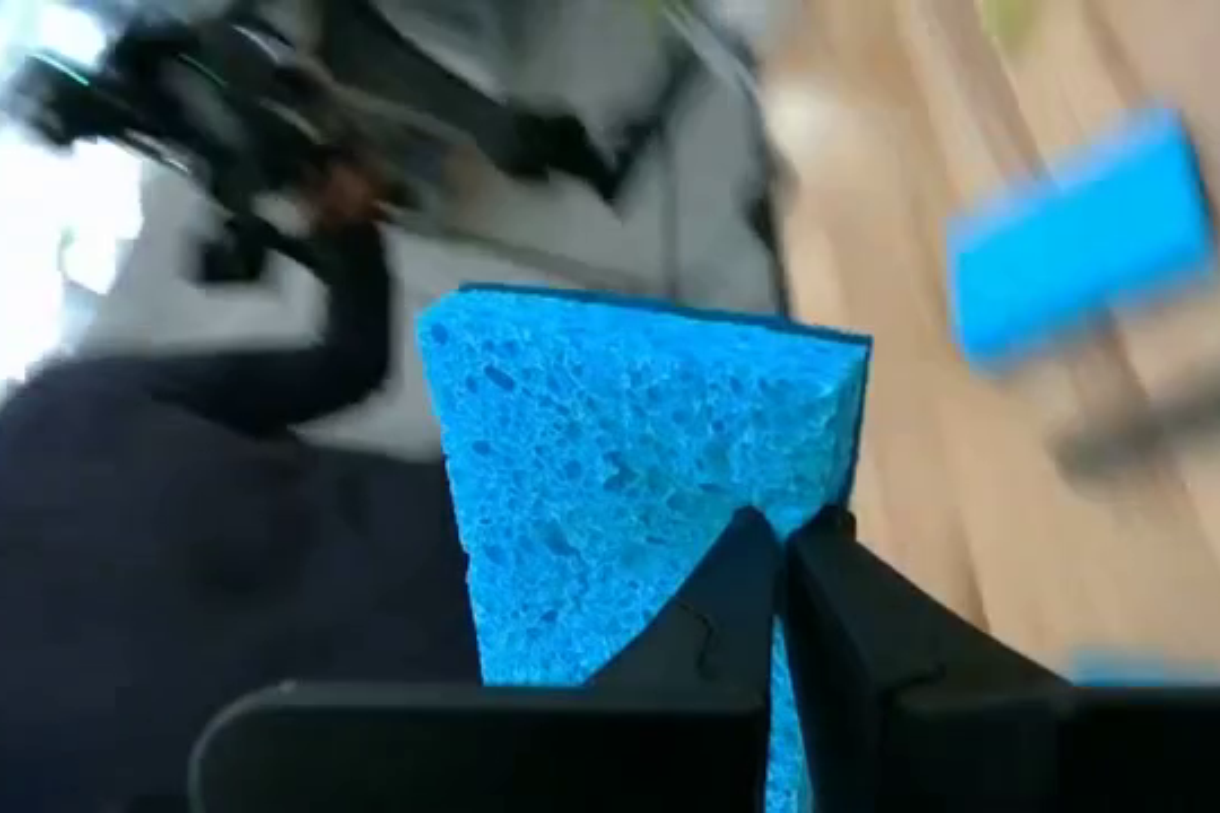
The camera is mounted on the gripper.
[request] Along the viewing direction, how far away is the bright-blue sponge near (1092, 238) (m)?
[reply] Depth: 0.278 metres.
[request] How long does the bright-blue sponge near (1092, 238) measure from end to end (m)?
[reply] 0.103 metres end to end.
